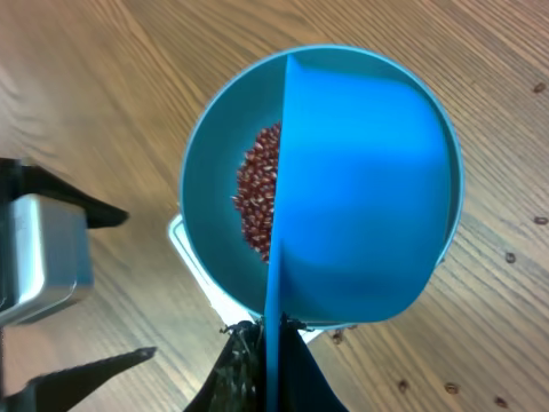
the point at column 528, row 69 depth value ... 28.3 cm.
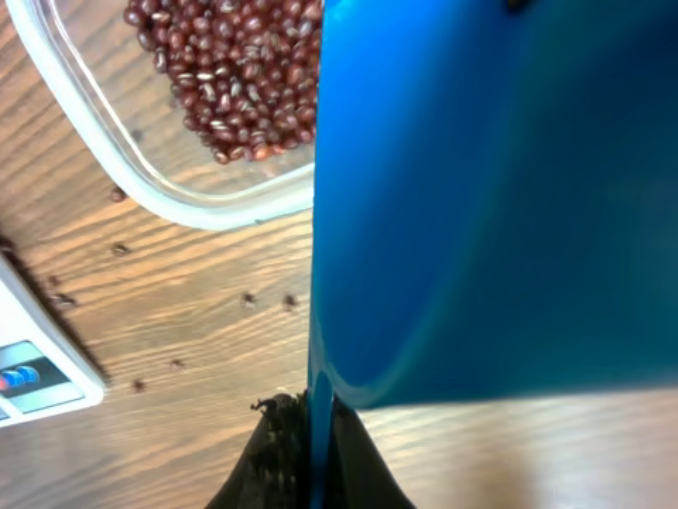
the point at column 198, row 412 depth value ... 30.2 cm.
